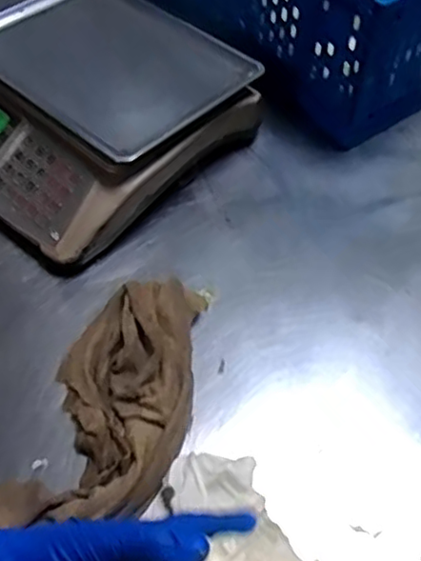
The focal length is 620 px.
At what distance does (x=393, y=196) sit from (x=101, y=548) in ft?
1.90

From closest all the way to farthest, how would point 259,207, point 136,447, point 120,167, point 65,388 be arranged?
point 136,447, point 65,388, point 120,167, point 259,207

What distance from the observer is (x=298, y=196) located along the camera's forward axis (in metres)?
0.78

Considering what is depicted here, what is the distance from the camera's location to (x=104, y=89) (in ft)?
2.50

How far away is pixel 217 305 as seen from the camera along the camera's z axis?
67.7cm

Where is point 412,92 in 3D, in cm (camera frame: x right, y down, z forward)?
(28.0, -26.0, 83.3)

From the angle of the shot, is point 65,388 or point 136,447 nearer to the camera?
point 136,447

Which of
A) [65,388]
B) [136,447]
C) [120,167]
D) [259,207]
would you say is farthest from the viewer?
[259,207]

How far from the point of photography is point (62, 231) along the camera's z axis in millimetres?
679

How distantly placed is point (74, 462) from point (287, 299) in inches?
10.75

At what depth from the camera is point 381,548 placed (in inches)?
21.13

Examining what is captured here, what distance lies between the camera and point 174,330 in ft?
2.03

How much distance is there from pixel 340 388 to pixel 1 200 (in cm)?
43.1

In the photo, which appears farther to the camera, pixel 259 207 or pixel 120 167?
pixel 259 207

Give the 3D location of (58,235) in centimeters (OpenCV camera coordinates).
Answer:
(-16.6, -5.0, 67.8)

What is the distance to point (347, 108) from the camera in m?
0.78

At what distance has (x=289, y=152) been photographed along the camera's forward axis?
32.44 inches

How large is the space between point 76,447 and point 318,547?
0.753 feet

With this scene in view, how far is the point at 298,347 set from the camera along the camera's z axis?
2.126 feet

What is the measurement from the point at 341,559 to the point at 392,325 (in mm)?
246

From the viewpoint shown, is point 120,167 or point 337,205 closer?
point 120,167

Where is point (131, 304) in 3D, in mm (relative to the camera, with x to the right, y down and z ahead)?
(-79, 23, 630)

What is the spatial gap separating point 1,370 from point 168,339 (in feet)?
0.55
